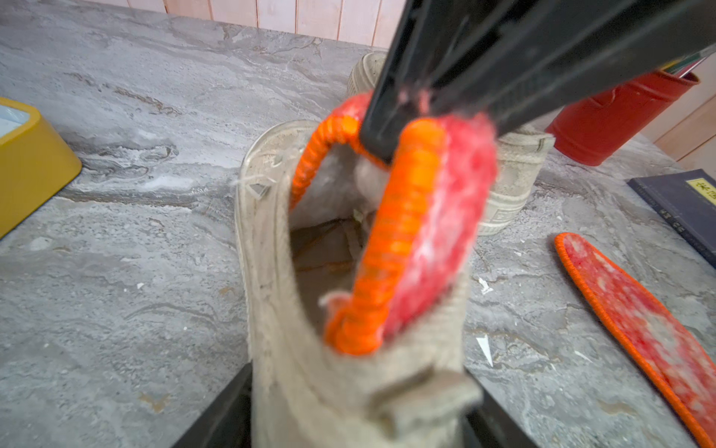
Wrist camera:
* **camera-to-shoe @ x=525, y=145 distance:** 19 cm
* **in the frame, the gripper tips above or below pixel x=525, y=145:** below
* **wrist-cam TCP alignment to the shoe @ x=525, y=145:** right by 13 cm, up by 6 cm
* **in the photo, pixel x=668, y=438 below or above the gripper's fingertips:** below
